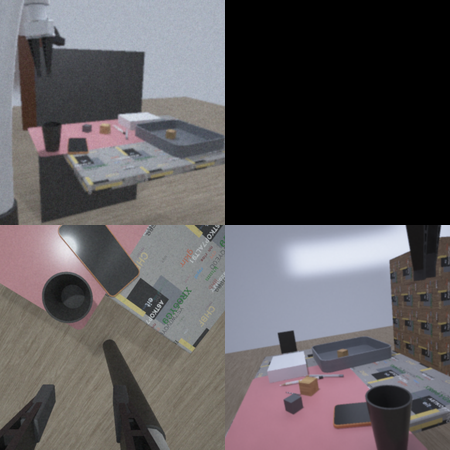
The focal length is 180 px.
The cup near (67, 297) — depth? Answer: 34.6 cm
The phone near (100, 255) — depth? Answer: 33.3 cm
The spot at pixel (104, 349) — depth? Answer: 107.4 cm
